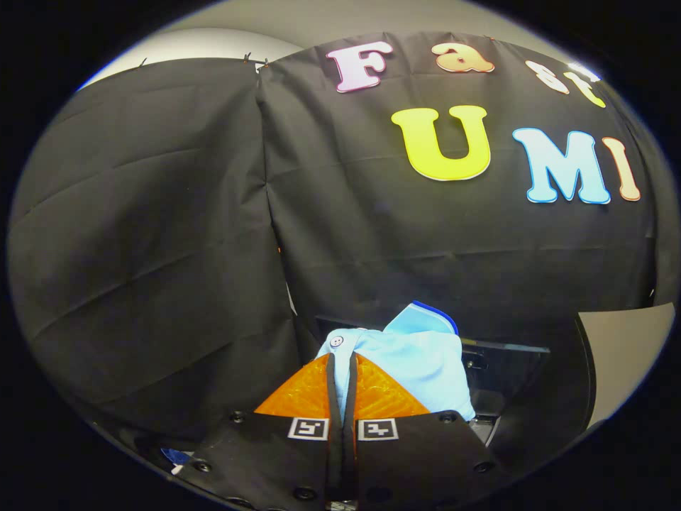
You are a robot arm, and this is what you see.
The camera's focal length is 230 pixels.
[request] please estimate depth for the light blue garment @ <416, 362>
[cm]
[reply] About 12.6 cm.
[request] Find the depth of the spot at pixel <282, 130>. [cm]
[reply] Depth: 72.5 cm.
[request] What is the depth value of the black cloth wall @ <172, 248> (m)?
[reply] I'd say 0.532 m.
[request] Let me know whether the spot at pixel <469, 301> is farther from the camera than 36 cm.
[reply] yes
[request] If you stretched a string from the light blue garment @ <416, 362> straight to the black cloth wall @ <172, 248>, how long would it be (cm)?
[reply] Straight line: 67.1 cm.
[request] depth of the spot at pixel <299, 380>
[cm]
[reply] About 10.3 cm from the camera.
